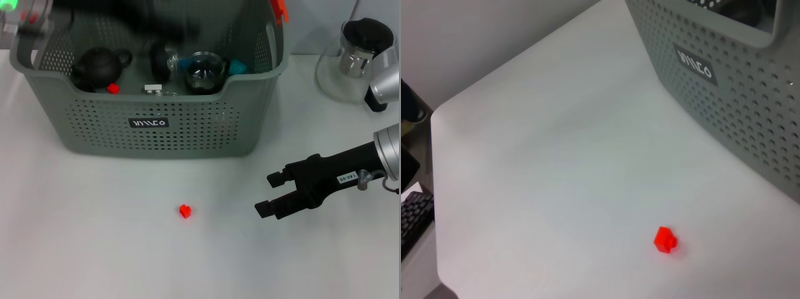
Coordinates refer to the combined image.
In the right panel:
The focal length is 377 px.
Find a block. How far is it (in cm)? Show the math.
Pixel: (665, 239)
Endpoints: (662, 251), (670, 230)
Apparent span = sqrt((670 - 662)**2 + (251 - 230)**2) = 22 px
Real span ~ 1.9 cm
Distance from the camera = focal length * real span / apparent span = 377 * 1.9 / 22 = 32.6 cm
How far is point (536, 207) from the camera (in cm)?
41.4
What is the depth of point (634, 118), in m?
0.44
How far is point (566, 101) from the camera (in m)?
0.53
